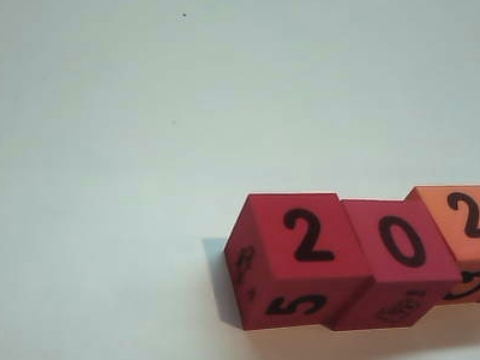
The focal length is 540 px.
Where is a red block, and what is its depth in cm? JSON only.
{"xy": [295, 261], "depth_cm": 24.9}
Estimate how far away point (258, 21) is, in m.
0.474
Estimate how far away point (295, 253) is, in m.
0.252
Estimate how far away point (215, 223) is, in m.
0.316
